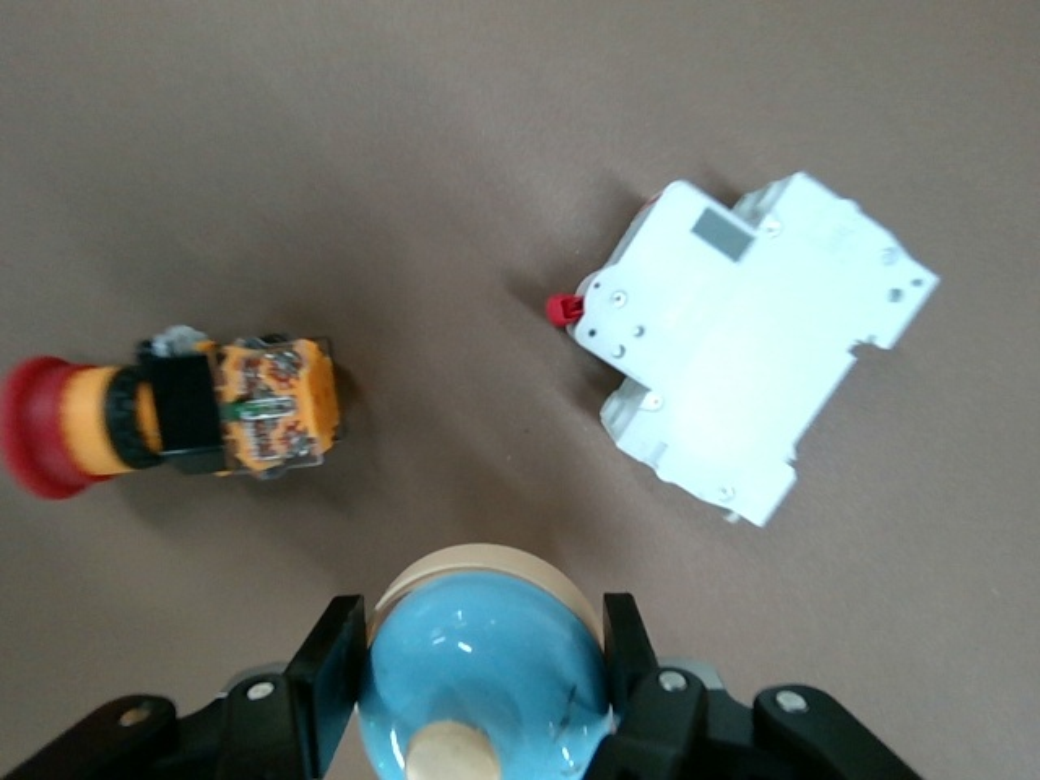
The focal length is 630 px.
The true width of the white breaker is 6 cm.
